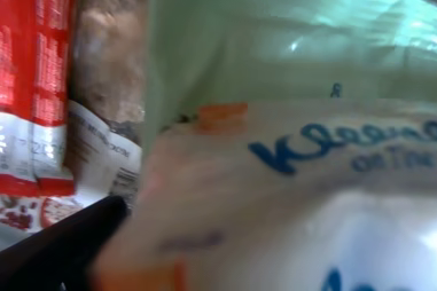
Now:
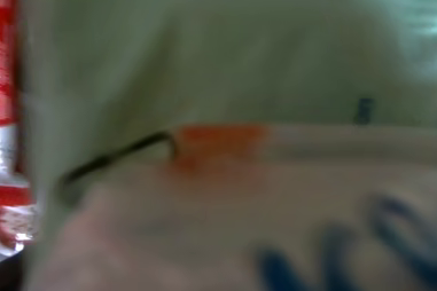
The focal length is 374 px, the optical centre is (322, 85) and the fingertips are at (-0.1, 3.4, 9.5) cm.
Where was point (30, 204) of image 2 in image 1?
[73, 195]
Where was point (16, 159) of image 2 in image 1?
[64, 155]
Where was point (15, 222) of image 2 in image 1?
[56, 213]
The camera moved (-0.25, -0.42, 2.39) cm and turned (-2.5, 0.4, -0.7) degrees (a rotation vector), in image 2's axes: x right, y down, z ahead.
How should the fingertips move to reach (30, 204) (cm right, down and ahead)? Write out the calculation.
In image 1: (73, 195)
Lens distortion: small
Without the rotation = (73, 195) rotated by (2.5, -0.4, 0.7) degrees = (71, 175)
Parallax in x = 71 - 30 = 41 px
Pixels from centre = 71 - 322 = -251 px
Depth = (focal length * move right - pixels from centre * move ahead) / parallax = (374 * (-0.25) - (-251) * 2.39) / 41 = (-93.5 - (-599.89)) / 41 = 506.39 / 41 = 12.4 cm
Right of the camera ≈ -9.9 cm
Down from the camera ≈ 4.0 cm
Offset = (right, down, depth) - fingertips = (-9.9, 4.0, 12.4) - (-0.1, 3.4, 9.5) = (-9.8, 0.6, 2.9) cm
If I closed now, would that point be between the fingertips? no
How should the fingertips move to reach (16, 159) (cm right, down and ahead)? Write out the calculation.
In image 1: (64, 155)
Lens distortion: small
Without the rotation = (64, 155) rotated by (2.5, -0.4, 0.7) degrees = (61, 135)
Parallax in x = 61 - 16 = 45 px
Pixels from centre = 61 - 322 = -261 px
Depth = (focal length * move right - pixels from centre * move ahead) / parallax = (374 * (-0.25) - (-261) * 2.39) / 45 = (-93.5 - (-623.79)) / 45 = 530.29 / 45 = 11.8 cm
Right of the camera ≈ -9.8 cm
Down from the camera ≈ 2.4 cm
Offset = (right, down, depth) - fingertips = (-9.8, 2.4, 11.8) - (-0.1, 3.4, 9.5) = (-9.7, -1.0, 2.3) cm
If I closed now, would that point be between the fingertips? no
